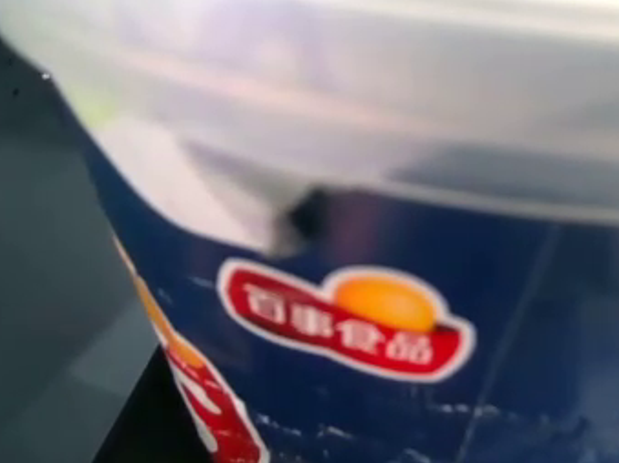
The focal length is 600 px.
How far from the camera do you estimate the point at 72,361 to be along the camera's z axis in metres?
0.312

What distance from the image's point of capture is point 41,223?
364 millimetres

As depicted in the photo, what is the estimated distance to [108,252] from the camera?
1.176 feet

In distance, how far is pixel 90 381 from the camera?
30.6 centimetres

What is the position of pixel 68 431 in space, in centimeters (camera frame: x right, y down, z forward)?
(-11.6, 9.7, 28.8)

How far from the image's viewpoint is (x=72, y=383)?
304 mm

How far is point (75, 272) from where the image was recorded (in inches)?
13.64

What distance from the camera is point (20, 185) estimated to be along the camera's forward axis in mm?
379

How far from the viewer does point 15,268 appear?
34.0cm

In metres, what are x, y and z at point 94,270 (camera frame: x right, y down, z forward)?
(-0.124, 0.023, 0.350)

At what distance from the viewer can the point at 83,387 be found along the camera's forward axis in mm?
304

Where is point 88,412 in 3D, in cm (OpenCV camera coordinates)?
(-10.9, 9.0, 29.5)
